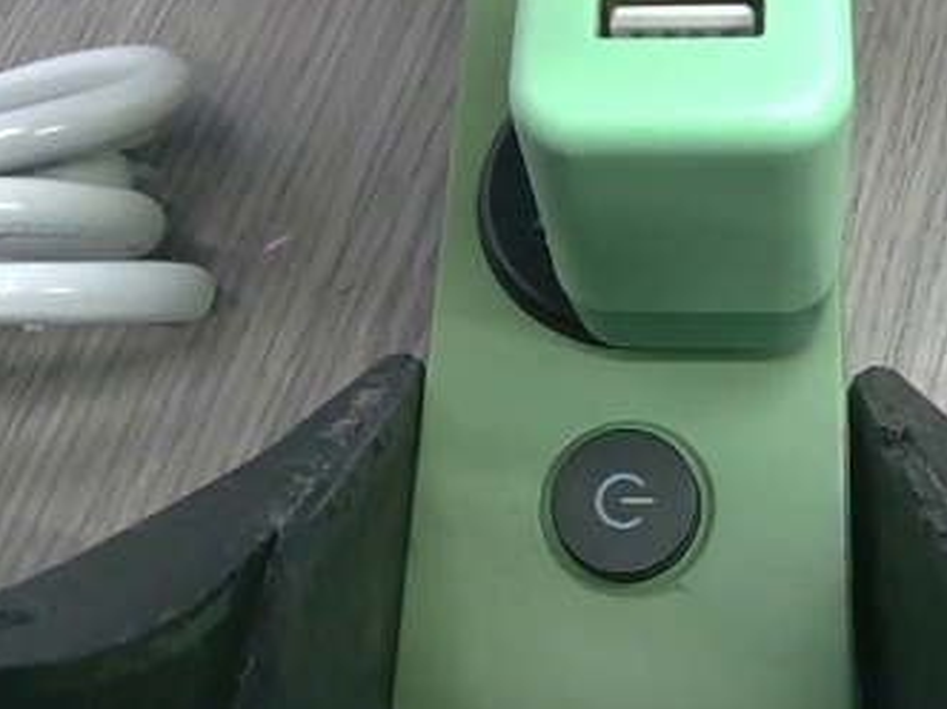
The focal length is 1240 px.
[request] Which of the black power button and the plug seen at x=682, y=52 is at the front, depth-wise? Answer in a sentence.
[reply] The plug is closest.
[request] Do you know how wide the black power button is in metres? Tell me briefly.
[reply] Best guess: 0.014 meters.
